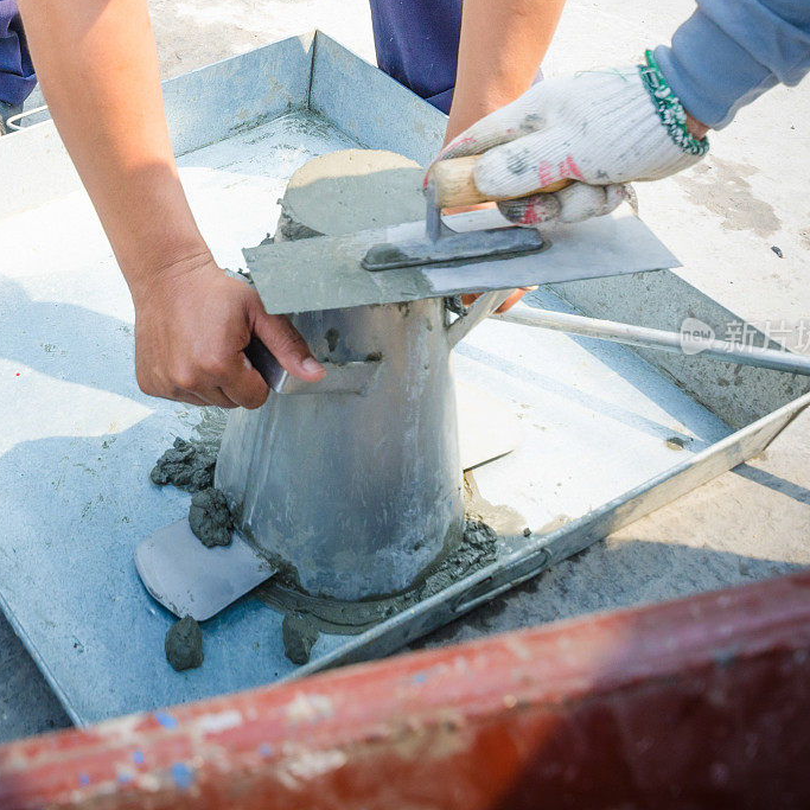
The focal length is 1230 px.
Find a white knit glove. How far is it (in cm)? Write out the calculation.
Location: (579, 142)
Opposite edges: (444, 157), (683, 116)
Size in pixels = √((683 − 444)² + (157 − 116)²) = 242 px
Real size ≈ 15.6 cm
Distance from the camera = focal length × real size ÷ size in pixels = 1230 × 15.6 ÷ 242 = 79.3 cm
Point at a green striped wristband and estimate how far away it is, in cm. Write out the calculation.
Location: (669, 108)
Opposite edges: (646, 50), (696, 155)
Size in pixels = √((696 − 646)² + (155 − 50)²) = 116 px
Real size ≈ 7.5 cm
Distance from the camera = focal length × real size ÷ size in pixels = 1230 × 7.5 ÷ 116 = 79.5 cm
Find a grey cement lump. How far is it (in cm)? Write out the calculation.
Location: (185, 466)
Opposite edges: (150, 472), (214, 463)
Size in pixels = √((214 − 150)² + (472 − 463)²) = 65 px
Real size ≈ 5.4 cm
Distance from the camera = focal length × real size ÷ size in pixels = 1230 × 5.4 ÷ 65 = 102.2 cm
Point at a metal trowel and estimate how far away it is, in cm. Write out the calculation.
Location: (447, 254)
Opposite edges: (248, 268), (654, 236)
Size in pixels = √((654 − 248)² + (268 − 236)²) = 407 px
Real size ≈ 26.0 cm
Distance from the camera = focal length × real size ÷ size in pixels = 1230 × 26.0 ÷ 407 = 78.6 cm
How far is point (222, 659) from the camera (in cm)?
89.8
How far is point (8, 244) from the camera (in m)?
1.210
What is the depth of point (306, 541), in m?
0.914
